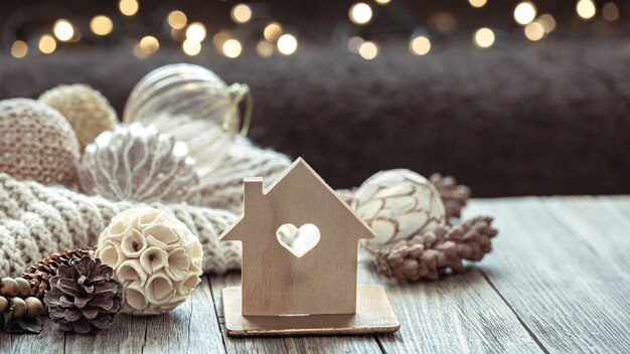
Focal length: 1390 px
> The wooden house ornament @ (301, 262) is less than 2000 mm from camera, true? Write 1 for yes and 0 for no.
1
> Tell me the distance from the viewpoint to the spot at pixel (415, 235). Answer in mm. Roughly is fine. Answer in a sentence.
The z-distance from the camera to the spot at pixel (415, 235) is 1049 mm.
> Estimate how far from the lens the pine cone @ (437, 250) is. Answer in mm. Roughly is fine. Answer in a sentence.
In this image, the depth of the pine cone @ (437, 250) is roughly 1021 mm.
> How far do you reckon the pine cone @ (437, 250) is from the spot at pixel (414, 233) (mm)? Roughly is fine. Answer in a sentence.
The real-world distance between the pine cone @ (437, 250) and the spot at pixel (414, 233) is approximately 35 mm.
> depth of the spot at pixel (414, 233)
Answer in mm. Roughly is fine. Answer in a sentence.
The spot at pixel (414, 233) has a depth from the camera of 1050 mm.
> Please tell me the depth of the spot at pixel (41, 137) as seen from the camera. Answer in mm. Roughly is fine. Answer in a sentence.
From where the picture was taken, the spot at pixel (41, 137) is about 1067 mm away.
